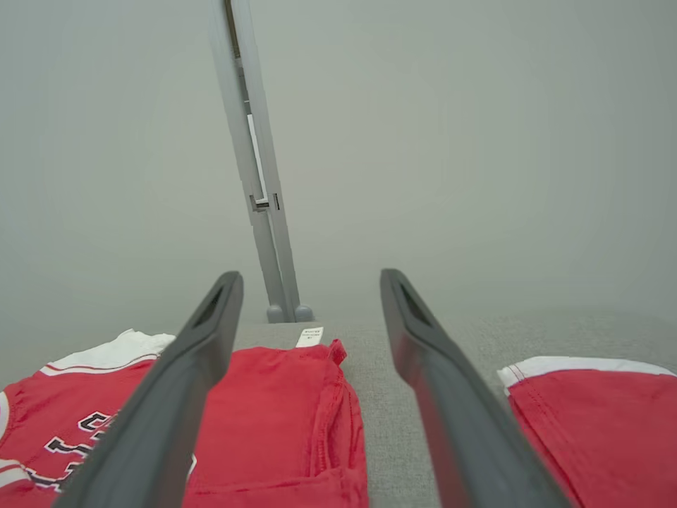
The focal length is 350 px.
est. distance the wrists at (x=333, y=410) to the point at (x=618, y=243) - Can't see any wrists
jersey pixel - (x=271, y=409)
